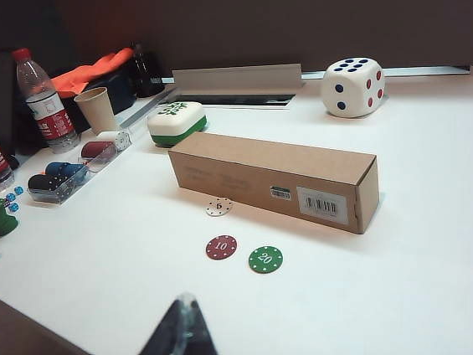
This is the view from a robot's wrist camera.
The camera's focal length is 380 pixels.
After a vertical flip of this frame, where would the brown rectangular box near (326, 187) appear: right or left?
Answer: Right
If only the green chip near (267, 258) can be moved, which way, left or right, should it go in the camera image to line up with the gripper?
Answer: Left
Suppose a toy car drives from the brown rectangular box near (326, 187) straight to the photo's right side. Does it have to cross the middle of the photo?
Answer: No
